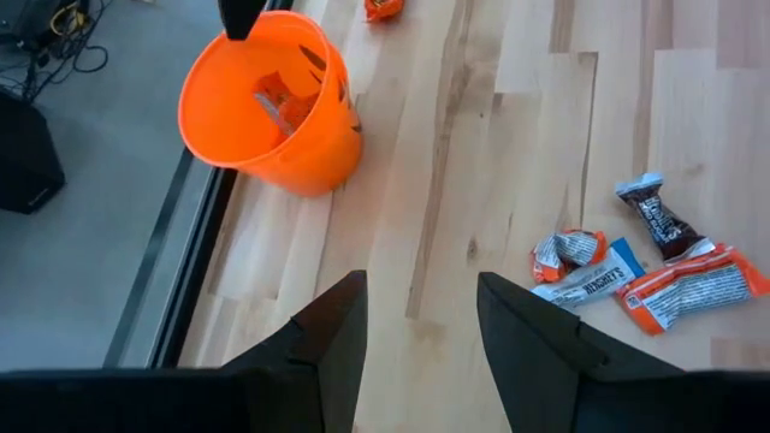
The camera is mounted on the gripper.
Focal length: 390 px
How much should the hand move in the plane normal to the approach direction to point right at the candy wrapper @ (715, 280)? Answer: Right: 8.4 in, down: 2.9 in.
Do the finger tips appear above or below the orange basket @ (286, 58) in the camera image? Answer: Below.
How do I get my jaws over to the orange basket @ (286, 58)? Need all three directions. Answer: Left: 4.3 in, up: 2.9 in, forward: 12.2 in.
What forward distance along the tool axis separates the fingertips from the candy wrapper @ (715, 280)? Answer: 5.4 in.
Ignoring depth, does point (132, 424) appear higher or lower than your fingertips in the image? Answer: Lower.
